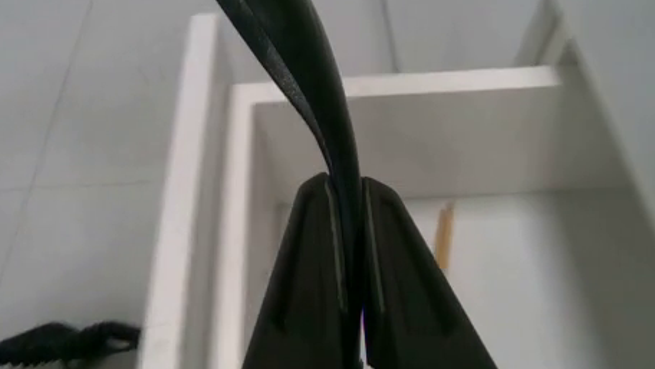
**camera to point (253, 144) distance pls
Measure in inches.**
Its depth is about 12.4 inches.

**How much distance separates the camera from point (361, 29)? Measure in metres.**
1.062 metres or so.

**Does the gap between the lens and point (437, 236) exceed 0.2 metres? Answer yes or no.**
Yes

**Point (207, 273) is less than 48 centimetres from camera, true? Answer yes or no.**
Yes

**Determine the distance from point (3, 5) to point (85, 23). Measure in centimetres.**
I'd say 29.1 centimetres.

